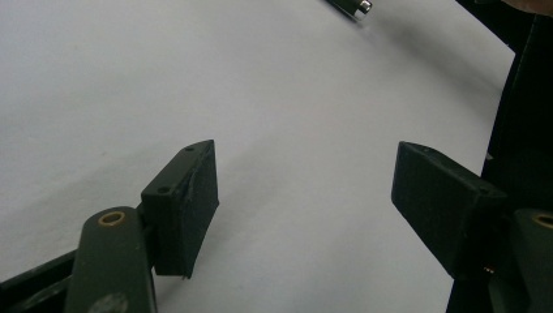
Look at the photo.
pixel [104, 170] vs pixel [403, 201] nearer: pixel [403, 201]
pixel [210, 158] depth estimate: 9 cm
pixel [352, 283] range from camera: 15 cm
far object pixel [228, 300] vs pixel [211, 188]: pixel [228, 300]
